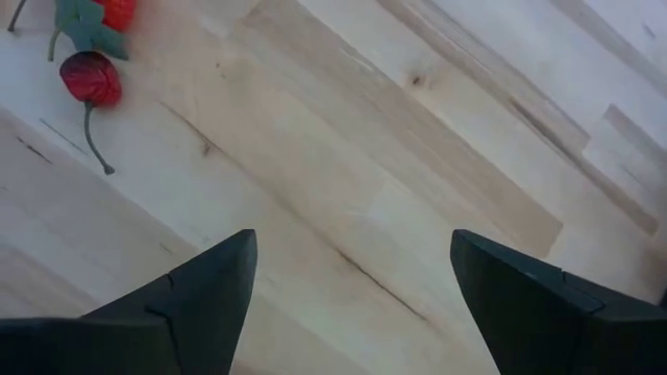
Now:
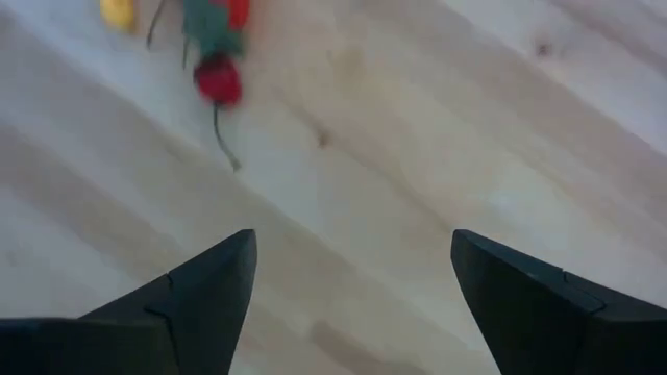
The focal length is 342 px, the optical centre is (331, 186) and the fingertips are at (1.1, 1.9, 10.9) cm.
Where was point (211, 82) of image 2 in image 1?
[81, 78]
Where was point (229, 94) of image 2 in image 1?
[104, 93]
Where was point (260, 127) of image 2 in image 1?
[139, 133]
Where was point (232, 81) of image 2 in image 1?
[110, 80]
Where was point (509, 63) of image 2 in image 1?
[386, 90]
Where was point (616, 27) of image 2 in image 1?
[473, 67]
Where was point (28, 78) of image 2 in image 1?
out of view
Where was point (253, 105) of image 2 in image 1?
[134, 111]
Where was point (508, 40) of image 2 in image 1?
[385, 68]
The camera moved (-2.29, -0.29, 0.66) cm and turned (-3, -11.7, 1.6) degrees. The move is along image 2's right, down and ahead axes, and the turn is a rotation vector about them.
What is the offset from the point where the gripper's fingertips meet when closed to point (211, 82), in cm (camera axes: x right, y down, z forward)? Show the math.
In image 1: (81, 78)
Lens distortion: small
With the camera's turn undone = (81, 78) rotated by (3, 11.7, -1.6) degrees = (170, 77)
Disparity in x = 170 - 211 = -41 px
Pixels from centre = 170 - 331 = -161 px
Depth = (focal length * move right - pixels from centre * move ahead) / disparity = (342 * (-2.29) - (-161) * 0.66) / (-41) = (-783.18 - (-106.26)) / (-41) = -676.92 / (-41) = 16.5 cm
Right of the camera = (x - centre x) * depth / focal length = (211 - 331) * 16.5 / 342 = -5.8 cm
Down from the camera = (y - centre y) * depth / focal length = (82 - 186) * 16.5 / 342 = -5.0 cm
Offset = (right, down, depth) - fingertips = (-5.8, -5.0, 16.5) - (1.1, 1.9, 10.9) = (-6.9, -6.9, 5.6) cm
Between the fingers? no
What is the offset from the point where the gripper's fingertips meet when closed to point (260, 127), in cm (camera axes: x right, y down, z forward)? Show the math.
In image 1: (139, 133)
Lens distortion: small
With the camera's turn undone = (139, 133) rotated by (3, 11.7, -1.6) degrees = (220, 124)
Disparity in x = 220 - 260 = -40 px
Pixels from centre = 220 - 331 = -111 px
Depth = (focal length * move right - pixels from centre * move ahead) / disparity = (342 * (-2.29) - (-111) * 0.66) / (-40) = (-783.18 - (-73.26)) / (-40) = -709.92 / (-40) = 17.7 cm
Right of the camera = (x - centre x) * depth / focal length = (260 - 331) * 17.7 / 342 = -3.7 cm
Down from the camera = (y - centre y) * depth / focal length = (127 - 186) * 17.7 / 342 = -3.1 cm
Offset = (right, down, depth) - fingertips = (-3.7, -3.1, 17.7) - (1.1, 1.9, 10.9) = (-4.8, -5.0, 6.8) cm
Between the fingers? no
